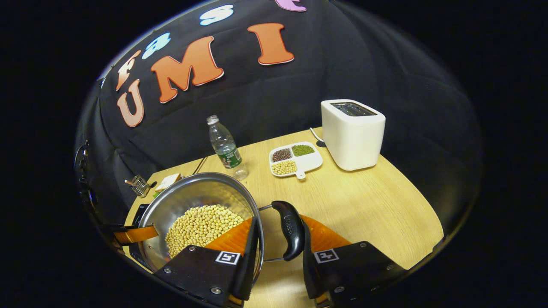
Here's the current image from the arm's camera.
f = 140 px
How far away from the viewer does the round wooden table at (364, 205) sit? 23.2cm
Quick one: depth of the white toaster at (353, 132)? 25.7cm
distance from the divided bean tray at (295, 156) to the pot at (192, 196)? 31.4cm
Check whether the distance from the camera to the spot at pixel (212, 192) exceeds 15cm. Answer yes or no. yes
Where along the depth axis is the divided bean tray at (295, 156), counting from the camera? 42.0cm
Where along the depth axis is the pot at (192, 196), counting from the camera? 21.5cm
